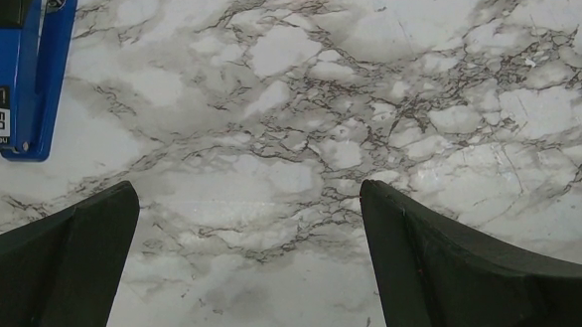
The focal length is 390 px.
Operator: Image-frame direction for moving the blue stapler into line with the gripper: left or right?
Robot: right
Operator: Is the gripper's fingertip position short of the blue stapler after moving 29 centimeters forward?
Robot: no
